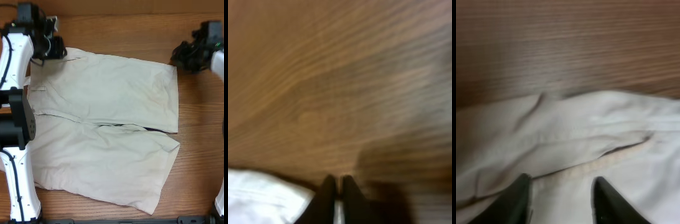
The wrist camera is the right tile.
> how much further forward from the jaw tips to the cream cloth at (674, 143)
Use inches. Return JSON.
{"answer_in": 3.5}
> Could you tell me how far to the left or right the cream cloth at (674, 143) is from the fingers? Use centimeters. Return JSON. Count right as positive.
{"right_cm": 10.7}
